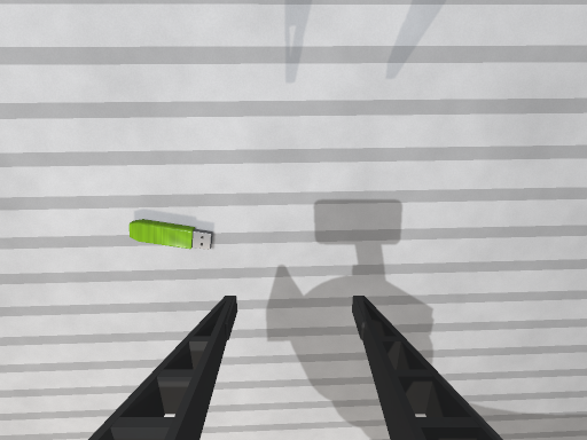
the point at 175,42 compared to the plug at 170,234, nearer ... the point at 175,42
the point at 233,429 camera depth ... 26 centimeters
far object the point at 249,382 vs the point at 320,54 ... the point at 249,382
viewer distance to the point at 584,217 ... 20 centimeters
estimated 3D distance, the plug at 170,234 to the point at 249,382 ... 15 centimeters
